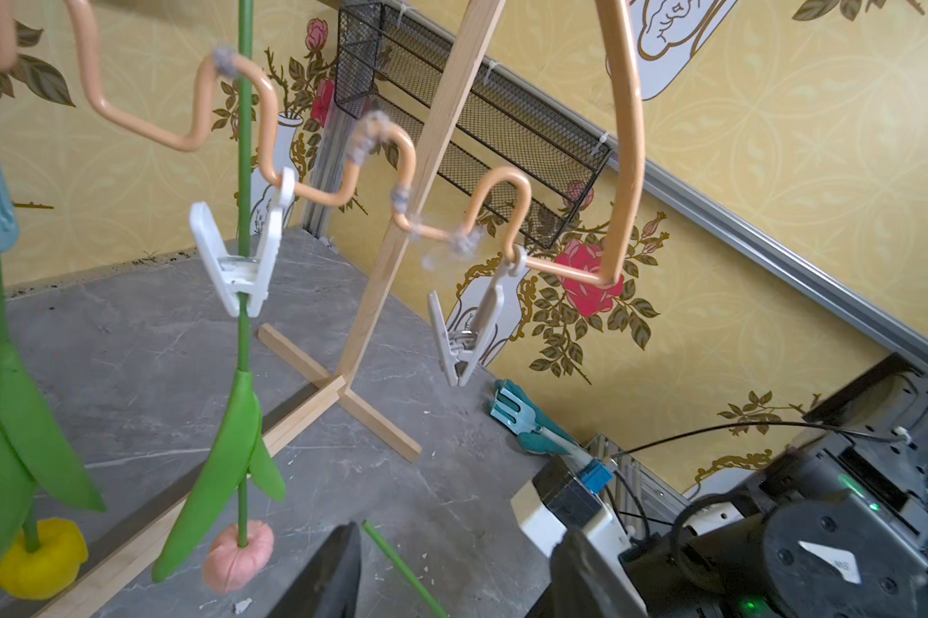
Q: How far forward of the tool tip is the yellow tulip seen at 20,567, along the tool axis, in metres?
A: 0.068 m more.
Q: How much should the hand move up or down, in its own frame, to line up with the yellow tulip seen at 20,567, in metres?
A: Go 0.112 m down.
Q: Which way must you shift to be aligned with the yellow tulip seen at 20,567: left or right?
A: Looks like left.
